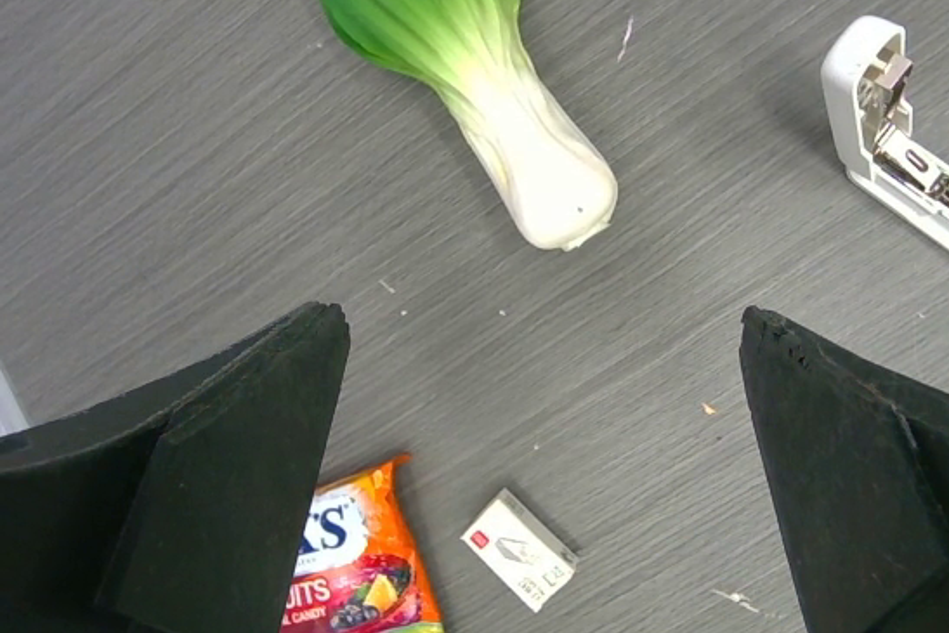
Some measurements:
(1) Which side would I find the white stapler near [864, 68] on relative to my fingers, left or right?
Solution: right
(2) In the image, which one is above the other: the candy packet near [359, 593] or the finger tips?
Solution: the finger tips
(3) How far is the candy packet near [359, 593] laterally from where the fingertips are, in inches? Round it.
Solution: 4 left
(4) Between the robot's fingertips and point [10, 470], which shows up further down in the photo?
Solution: point [10, 470]
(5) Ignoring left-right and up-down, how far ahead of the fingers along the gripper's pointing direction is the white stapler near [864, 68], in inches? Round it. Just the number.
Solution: 4
